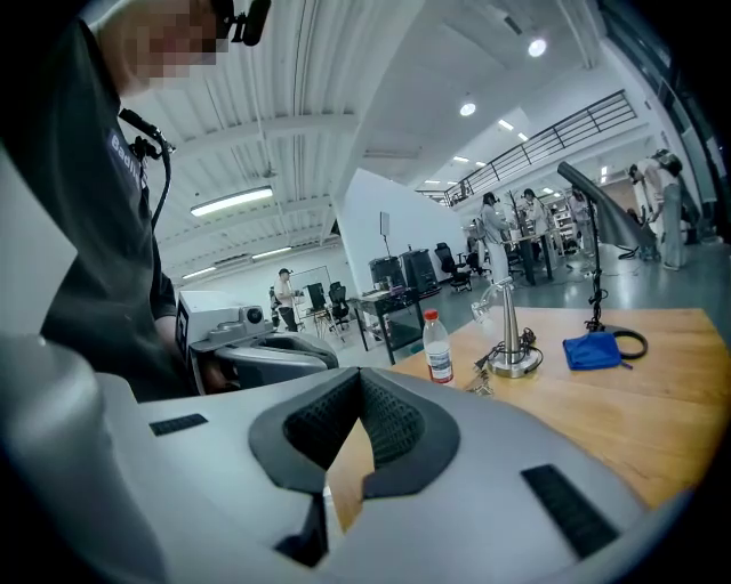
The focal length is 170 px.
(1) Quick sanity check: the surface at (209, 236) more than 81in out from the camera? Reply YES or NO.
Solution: YES
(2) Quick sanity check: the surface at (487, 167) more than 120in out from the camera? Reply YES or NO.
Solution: YES
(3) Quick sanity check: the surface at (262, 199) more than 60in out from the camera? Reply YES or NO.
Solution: YES
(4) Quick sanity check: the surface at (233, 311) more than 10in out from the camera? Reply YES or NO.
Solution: NO
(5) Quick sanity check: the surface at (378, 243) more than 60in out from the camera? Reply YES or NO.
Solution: YES
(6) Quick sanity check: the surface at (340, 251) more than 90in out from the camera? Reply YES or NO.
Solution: YES
